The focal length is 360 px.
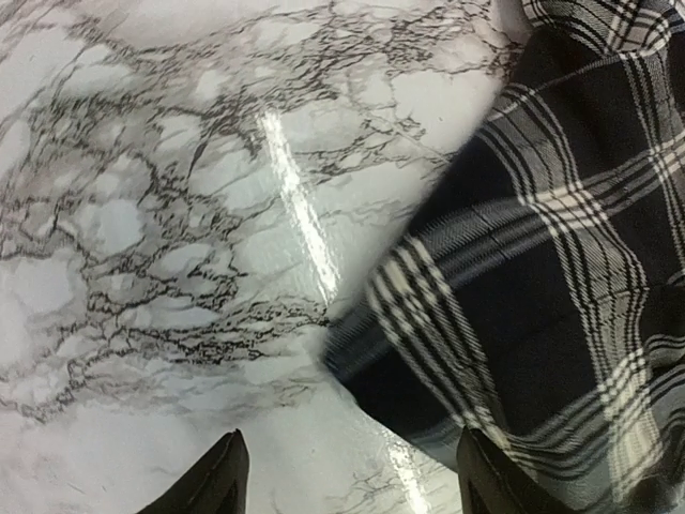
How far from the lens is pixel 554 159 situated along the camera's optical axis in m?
0.13

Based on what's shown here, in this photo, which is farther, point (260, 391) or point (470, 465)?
point (260, 391)

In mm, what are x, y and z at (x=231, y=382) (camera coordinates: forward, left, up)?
(135, 47, -48)

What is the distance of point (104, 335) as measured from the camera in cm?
12.2

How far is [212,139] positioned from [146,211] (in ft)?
0.13

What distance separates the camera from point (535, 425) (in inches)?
4.28

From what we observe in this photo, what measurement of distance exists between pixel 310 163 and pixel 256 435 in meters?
0.12

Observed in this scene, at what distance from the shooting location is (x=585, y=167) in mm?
128

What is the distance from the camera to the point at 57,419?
0.12 m

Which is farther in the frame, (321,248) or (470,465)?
(321,248)

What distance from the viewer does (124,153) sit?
122mm

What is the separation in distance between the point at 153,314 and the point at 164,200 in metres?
0.04

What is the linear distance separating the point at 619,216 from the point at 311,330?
13.7 cm

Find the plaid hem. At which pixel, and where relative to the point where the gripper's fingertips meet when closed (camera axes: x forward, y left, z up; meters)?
[557,246], offset (0.026, -0.076, 0.060)

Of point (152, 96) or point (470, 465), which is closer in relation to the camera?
point (470, 465)

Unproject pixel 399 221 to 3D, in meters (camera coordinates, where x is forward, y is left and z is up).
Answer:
(0.150, -0.021, 0.018)

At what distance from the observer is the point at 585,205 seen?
4.92 inches

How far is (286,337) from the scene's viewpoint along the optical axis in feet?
0.46
